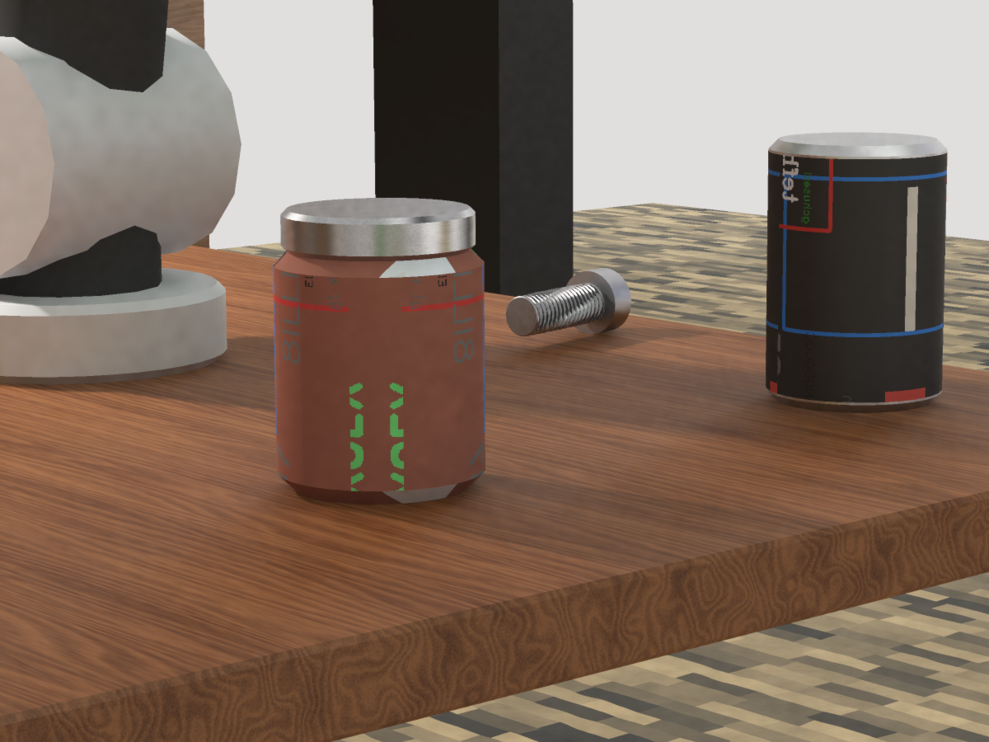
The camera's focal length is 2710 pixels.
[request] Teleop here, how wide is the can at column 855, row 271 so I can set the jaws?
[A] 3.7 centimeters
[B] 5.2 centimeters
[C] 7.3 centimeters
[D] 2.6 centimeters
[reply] [C]
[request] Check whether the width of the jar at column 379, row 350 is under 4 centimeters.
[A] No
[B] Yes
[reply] [A]
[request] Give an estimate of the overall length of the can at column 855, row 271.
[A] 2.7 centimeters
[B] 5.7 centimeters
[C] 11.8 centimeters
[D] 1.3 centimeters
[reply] [C]
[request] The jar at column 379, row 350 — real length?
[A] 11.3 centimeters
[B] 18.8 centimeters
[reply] [A]
